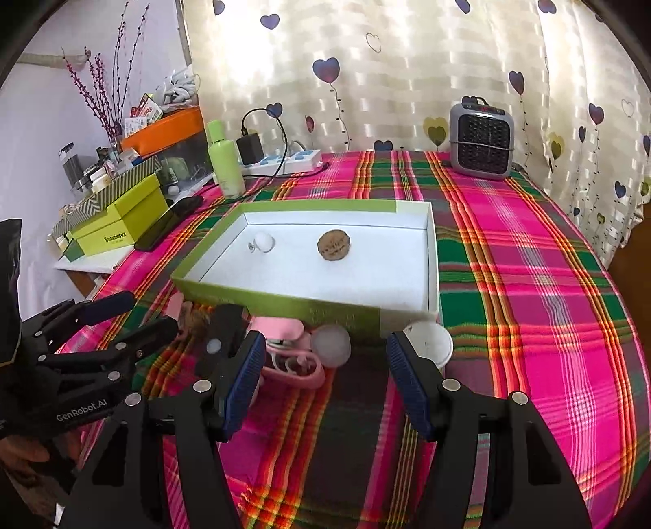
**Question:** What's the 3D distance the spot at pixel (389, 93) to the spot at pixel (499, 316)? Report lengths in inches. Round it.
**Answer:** 20 in.

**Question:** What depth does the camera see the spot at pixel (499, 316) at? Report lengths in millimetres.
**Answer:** 164 mm.

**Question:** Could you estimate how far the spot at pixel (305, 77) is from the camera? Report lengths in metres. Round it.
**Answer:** 0.46 m.

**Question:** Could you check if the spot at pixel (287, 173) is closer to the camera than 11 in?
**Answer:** Nope.

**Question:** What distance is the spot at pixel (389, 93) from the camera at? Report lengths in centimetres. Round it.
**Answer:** 44 cm.

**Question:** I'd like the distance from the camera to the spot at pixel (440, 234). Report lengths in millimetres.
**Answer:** 253 mm.

